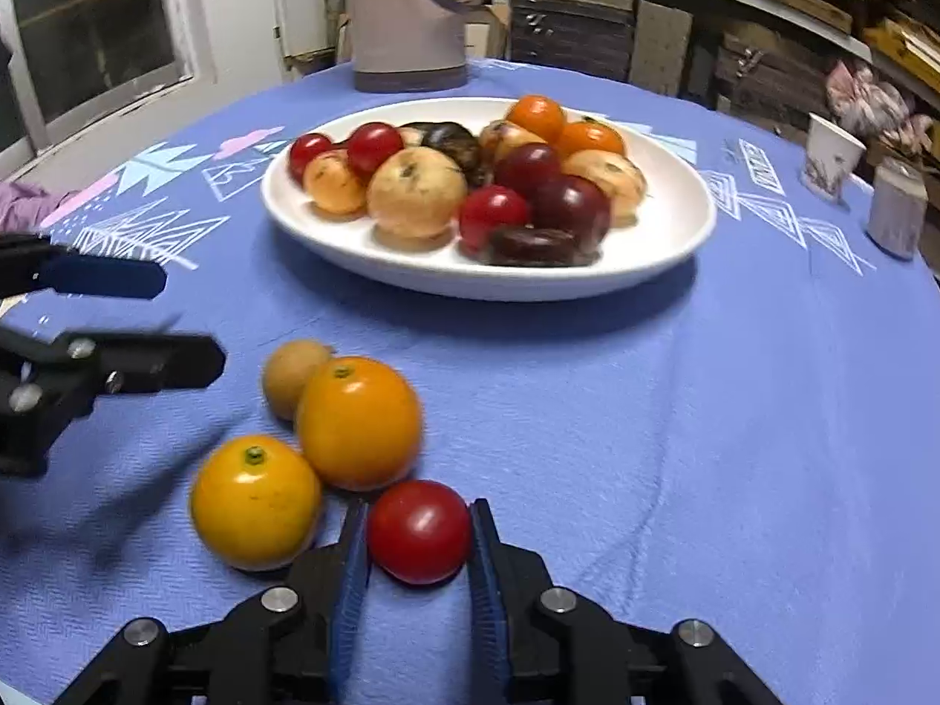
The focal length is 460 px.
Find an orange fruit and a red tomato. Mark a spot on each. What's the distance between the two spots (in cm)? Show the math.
Orange fruit: at (358, 417), depth ~ 11.9 cm
Red tomato: at (421, 530), depth ~ 10.7 cm
Offset in the image plane ~ 3.2 cm
Depth offset = 11.9 - 10.7 = 1.2 cm
Distance = sqrt(offset in the image plane**2 + depth offset**2) = sqrt(3.2**2 + 1.2**2) = 3.4 cm
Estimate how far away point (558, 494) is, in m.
0.14
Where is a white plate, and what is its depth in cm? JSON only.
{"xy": [676, 215], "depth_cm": 21.2}
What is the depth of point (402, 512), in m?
0.11
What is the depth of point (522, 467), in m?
0.14
